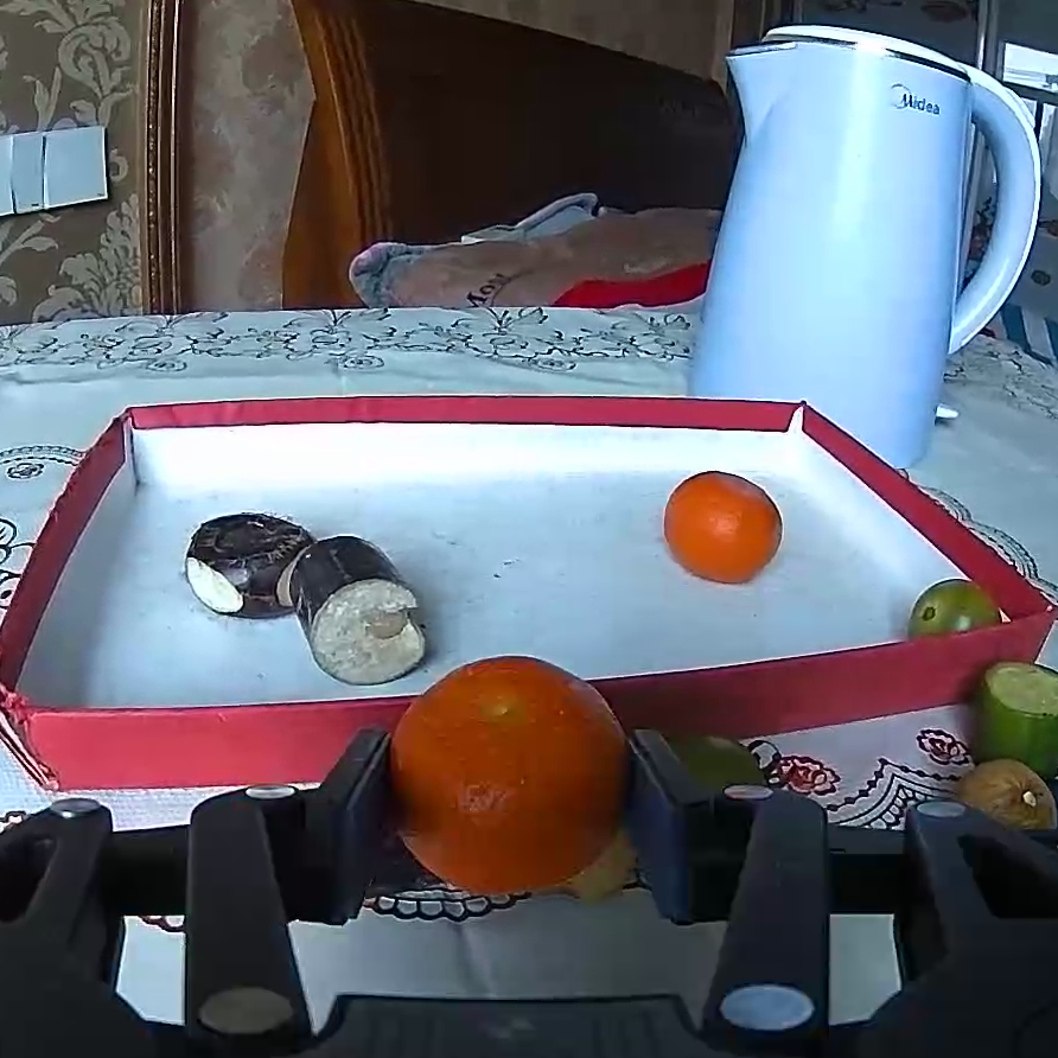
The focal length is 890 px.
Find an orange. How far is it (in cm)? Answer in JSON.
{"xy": [509, 771], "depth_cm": 13.2}
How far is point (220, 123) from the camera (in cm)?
107.7
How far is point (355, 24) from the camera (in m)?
1.136
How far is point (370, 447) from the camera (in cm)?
37.3
